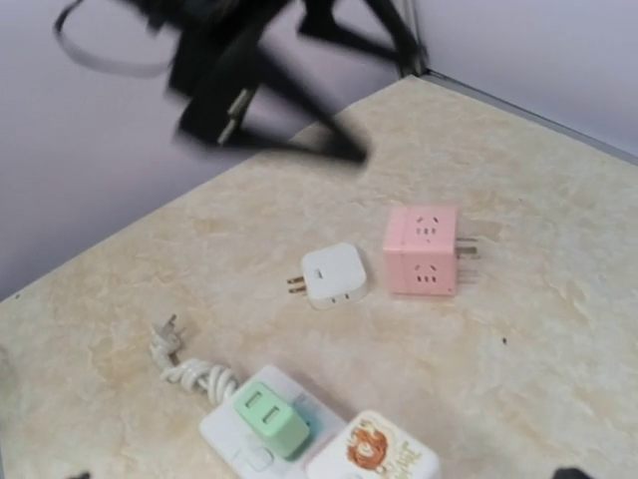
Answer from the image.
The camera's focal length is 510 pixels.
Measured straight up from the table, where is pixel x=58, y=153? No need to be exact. Its height is 116 mm.
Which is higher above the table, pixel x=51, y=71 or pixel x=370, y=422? Pixel x=51, y=71 is higher.
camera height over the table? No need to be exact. It's 348 mm up.
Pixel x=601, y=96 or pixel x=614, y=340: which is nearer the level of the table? Pixel x=614, y=340 is lower.
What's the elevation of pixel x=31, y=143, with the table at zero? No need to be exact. Its height is 145 mm.
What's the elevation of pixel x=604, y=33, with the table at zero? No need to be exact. It's 121 mm up.
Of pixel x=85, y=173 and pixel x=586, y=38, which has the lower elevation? Pixel x=85, y=173 is lower.
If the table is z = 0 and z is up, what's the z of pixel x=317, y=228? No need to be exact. It's 0 mm up.
